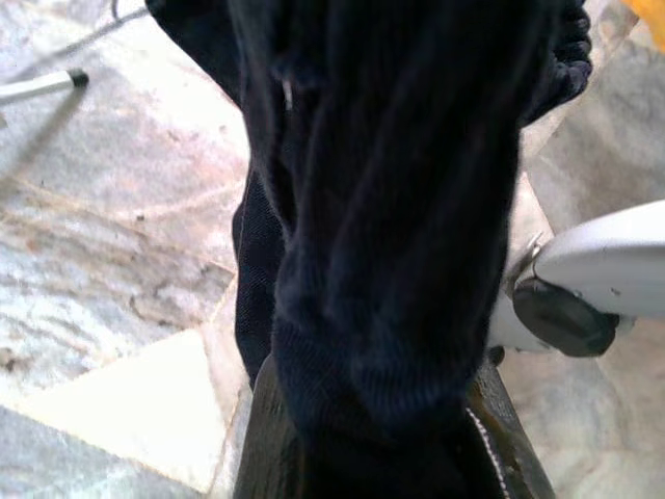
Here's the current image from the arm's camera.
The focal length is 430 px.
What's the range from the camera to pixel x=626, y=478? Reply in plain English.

Close to 705 millimeters.

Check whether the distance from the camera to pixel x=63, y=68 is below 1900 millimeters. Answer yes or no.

yes

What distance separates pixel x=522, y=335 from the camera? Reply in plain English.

About 447 millimeters from the camera.

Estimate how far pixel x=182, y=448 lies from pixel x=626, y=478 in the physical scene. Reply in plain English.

The distance is about 728 millimeters.

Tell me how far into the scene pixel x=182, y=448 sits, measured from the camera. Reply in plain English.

639 millimeters, roughly.

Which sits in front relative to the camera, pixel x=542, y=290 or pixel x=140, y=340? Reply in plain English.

Pixel x=542, y=290 sits closer.

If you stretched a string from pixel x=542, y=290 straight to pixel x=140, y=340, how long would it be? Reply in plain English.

Approximately 589 millimeters.

